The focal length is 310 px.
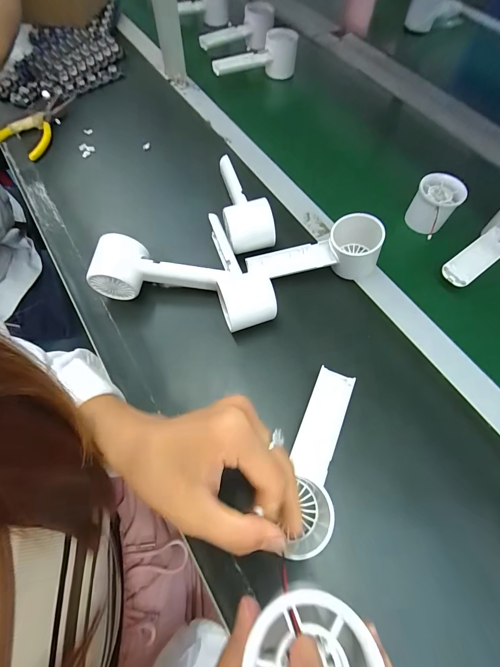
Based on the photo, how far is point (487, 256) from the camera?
0.362 meters

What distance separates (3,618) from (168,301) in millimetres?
293

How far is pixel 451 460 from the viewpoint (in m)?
0.294

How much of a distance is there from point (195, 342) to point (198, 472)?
24.6 cm

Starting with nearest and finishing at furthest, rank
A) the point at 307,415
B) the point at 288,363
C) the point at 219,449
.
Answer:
the point at 219,449
the point at 307,415
the point at 288,363

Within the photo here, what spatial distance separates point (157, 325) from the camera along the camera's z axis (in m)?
0.390

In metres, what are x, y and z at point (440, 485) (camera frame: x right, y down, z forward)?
(0.179, 0.143, 0.289)

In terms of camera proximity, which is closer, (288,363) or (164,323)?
(288,363)

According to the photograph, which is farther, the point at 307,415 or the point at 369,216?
the point at 369,216

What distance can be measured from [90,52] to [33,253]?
15.35 inches

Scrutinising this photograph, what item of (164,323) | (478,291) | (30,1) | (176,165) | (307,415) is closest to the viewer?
(307,415)

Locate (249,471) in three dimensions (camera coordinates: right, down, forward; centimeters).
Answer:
(0.0, 7.2, 16.3)

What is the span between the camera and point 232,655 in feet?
0.443

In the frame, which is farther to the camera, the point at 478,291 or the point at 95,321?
the point at 478,291

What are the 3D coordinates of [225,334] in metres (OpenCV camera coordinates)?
(-0.030, 0.001, 0.393)

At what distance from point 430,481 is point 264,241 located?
0.309 metres

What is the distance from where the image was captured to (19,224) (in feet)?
2.223

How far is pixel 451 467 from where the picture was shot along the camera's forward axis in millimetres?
292

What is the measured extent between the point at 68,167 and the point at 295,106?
18.59 inches

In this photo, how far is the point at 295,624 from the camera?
135mm

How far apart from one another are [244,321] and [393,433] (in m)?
0.189

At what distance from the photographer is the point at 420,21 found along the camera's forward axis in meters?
0.647

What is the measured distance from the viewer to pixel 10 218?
0.583 metres
